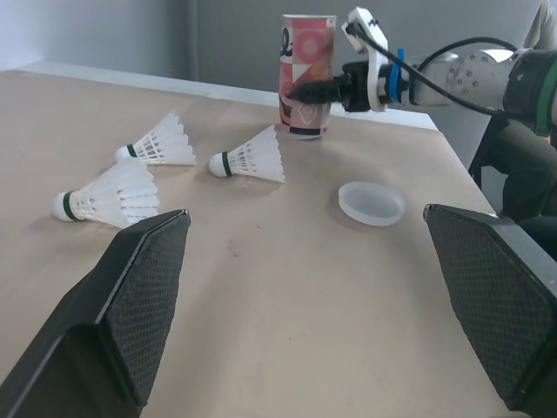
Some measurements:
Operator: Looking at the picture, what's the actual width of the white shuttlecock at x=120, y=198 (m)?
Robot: 0.043 meters
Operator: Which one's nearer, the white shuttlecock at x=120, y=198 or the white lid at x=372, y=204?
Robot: the white shuttlecock
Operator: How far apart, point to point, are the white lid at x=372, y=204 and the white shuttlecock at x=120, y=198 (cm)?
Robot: 23.5 centimeters
